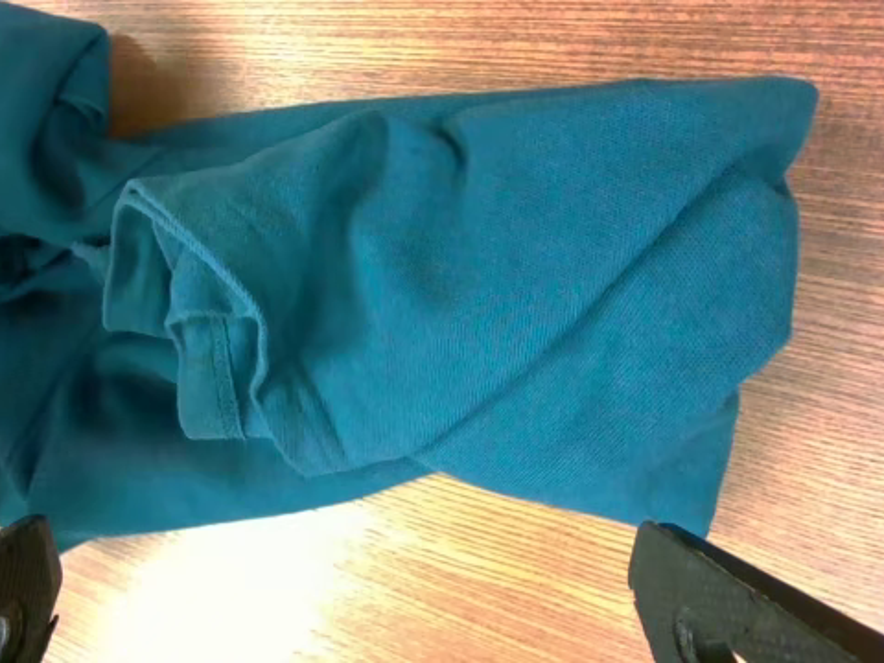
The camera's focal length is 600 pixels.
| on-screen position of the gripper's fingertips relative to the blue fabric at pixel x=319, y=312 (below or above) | below |
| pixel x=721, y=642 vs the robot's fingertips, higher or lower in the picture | lower |
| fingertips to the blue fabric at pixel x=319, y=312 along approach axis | 11 centimeters |
